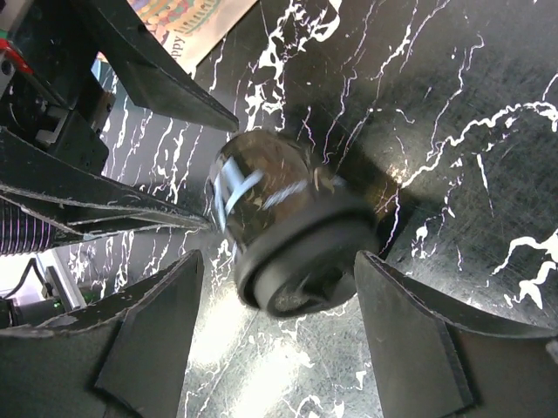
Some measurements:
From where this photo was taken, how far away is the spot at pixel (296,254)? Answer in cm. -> 15.0
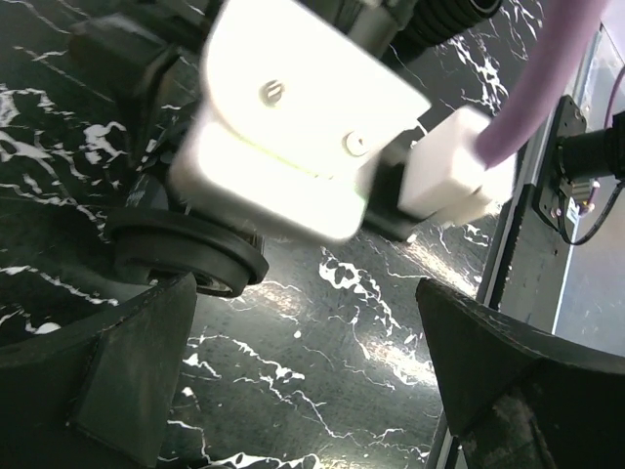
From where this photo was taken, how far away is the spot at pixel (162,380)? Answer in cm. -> 11.5
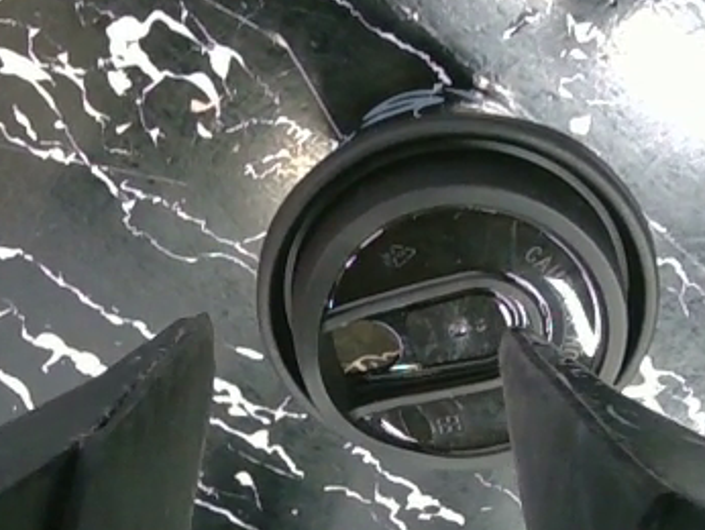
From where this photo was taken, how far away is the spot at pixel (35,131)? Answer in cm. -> 26.4
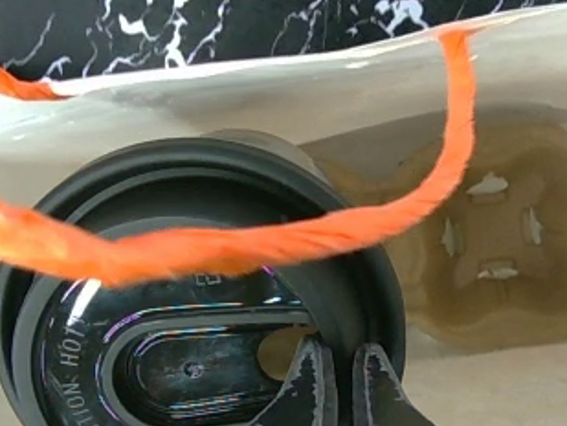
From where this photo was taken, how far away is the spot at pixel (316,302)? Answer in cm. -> 13.8
